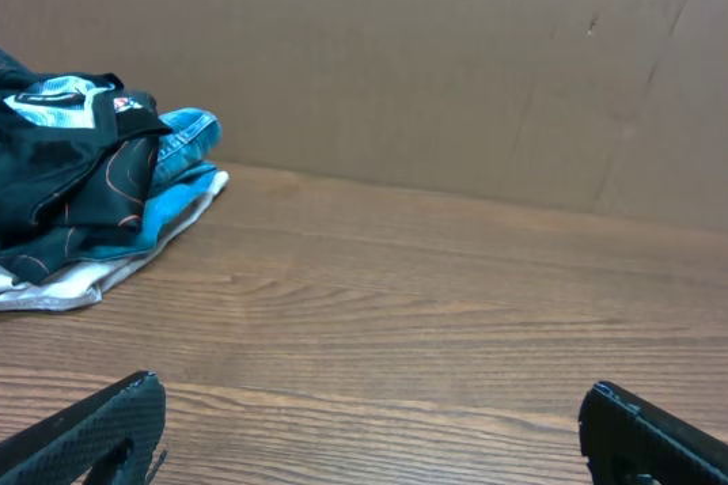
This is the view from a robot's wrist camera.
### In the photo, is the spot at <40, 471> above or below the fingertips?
Below.

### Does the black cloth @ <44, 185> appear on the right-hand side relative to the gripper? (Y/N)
N.

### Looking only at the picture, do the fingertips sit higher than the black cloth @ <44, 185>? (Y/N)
N.

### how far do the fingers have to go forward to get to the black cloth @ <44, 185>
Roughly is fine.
23 centimeters.

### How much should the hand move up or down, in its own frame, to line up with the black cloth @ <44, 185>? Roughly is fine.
3 centimeters down.

